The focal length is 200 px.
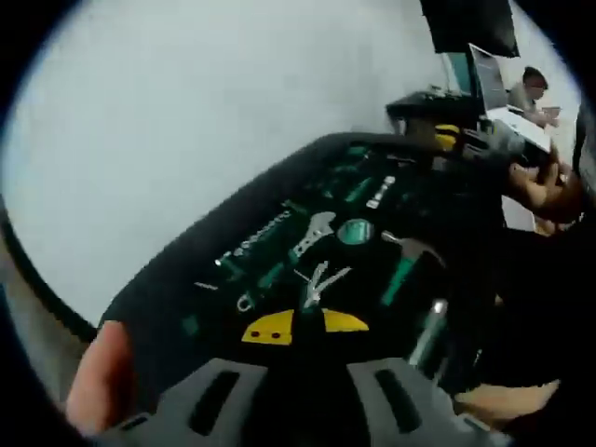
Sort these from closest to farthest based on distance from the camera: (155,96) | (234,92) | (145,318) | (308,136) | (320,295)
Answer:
1. (320,295)
2. (145,318)
3. (155,96)
4. (234,92)
5. (308,136)

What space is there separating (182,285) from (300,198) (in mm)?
292

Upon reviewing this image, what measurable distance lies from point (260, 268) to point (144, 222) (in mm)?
417

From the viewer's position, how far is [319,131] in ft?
2.625

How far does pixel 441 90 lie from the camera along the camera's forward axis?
3.203 ft

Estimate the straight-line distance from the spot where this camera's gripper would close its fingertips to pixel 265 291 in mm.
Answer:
135

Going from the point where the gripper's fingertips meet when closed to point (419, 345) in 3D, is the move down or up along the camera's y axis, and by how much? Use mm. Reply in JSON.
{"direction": "down", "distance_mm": 68}

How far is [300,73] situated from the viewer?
24.54 inches

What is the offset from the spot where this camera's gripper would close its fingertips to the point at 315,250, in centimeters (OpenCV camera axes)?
(2.1, -1.2, 15.3)

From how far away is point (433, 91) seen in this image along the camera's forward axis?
1.002 meters

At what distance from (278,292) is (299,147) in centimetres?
64.5

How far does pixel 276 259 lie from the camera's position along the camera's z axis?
0.937 ft

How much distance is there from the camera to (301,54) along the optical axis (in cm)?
58.9

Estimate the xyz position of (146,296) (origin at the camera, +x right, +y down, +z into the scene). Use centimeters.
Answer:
(-35.5, 16.8, 32.1)

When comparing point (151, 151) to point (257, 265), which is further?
point (151, 151)

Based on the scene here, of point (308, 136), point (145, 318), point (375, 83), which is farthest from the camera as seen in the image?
point (375, 83)

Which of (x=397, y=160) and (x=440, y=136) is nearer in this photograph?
(x=440, y=136)

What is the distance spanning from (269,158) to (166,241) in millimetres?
450

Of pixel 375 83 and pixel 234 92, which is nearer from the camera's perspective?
pixel 234 92

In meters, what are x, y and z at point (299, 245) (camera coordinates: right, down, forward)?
(-0.004, 0.033, 0.294)

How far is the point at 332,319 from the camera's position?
0.308 ft

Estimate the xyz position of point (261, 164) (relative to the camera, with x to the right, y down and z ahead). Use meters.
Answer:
(-0.144, -0.205, 0.658)

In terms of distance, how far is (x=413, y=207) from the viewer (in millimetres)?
283

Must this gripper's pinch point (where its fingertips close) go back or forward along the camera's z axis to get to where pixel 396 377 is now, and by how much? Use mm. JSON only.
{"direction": "back", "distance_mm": 80}

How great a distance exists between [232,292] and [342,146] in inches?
20.36

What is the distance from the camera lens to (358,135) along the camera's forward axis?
678 mm

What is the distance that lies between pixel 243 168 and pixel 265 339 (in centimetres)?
61.5
